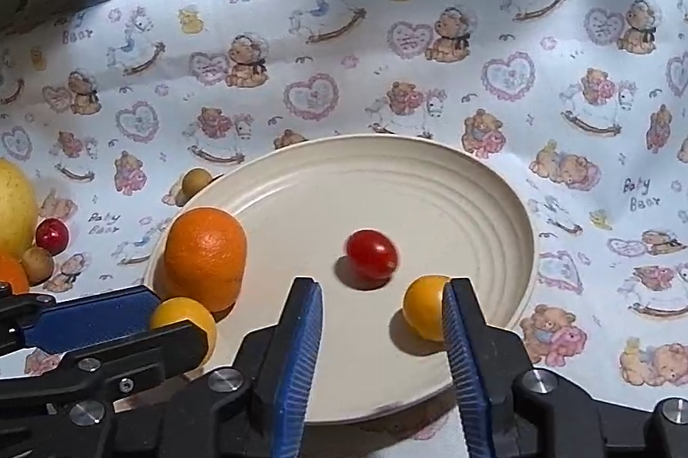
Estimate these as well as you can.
Reading the picture like a line of English text, which of the red tomato seen at 371,253 or the small tan fruit seen at 39,266 would you reach last? the red tomato
Would a small pan to the left move the orange seen at 205,242 closer to the edge of the picture? no
To push the orange seen at 205,242 away from the small yellow fruit seen at 422,301, which side of the orange seen at 205,242 does my hand go on, right or left, from the camera's view? right
Want the small tan fruit seen at 39,266 farther from the image centre? Push it from which side, left or right? right
